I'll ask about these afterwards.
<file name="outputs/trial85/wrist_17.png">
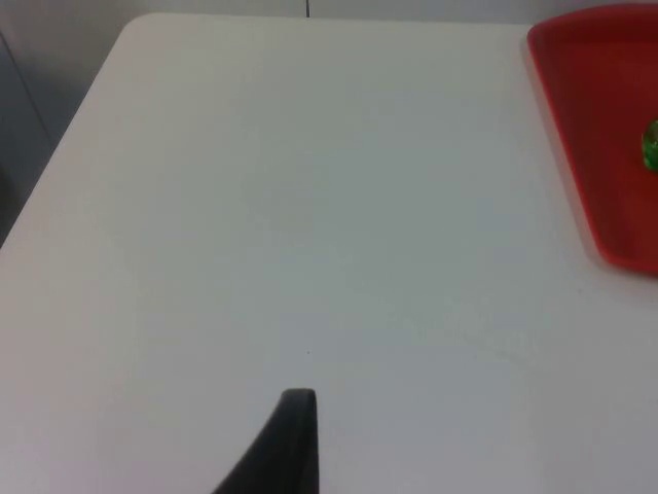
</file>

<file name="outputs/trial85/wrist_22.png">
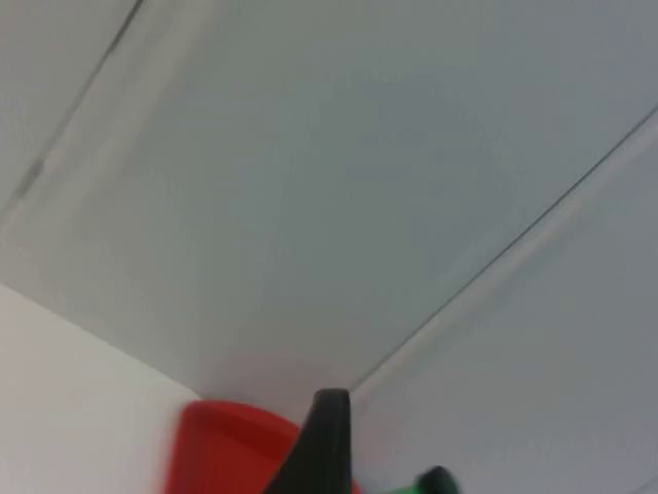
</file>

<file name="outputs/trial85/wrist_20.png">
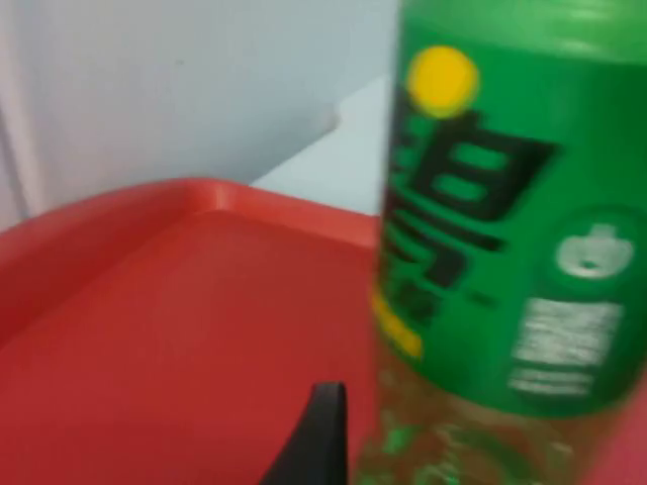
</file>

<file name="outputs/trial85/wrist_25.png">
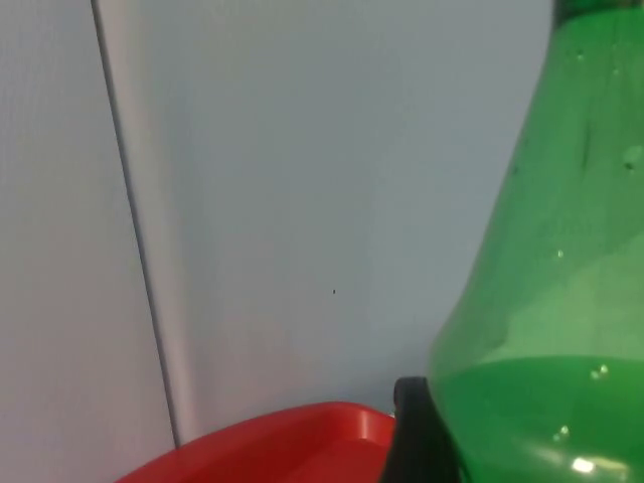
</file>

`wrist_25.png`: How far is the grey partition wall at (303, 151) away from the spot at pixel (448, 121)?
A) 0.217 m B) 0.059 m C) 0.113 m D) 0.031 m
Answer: C
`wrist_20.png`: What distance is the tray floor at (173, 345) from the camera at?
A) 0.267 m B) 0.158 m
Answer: A
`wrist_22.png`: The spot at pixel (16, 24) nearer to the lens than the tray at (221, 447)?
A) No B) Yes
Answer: B
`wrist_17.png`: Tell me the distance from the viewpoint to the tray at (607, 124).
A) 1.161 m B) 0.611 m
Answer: B
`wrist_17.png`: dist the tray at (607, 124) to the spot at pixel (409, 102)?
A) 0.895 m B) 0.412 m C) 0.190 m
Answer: C
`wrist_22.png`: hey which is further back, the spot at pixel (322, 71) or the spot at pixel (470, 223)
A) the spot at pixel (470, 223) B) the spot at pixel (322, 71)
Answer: A
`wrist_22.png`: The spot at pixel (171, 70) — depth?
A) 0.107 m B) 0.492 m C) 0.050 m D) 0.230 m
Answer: B
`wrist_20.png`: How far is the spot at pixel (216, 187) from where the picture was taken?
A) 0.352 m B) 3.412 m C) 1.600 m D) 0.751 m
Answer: A
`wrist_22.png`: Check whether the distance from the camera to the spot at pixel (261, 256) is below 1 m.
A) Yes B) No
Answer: A
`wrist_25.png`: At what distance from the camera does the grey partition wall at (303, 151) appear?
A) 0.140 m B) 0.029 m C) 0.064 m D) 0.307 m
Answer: D
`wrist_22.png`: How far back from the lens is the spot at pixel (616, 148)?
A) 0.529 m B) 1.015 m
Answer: A
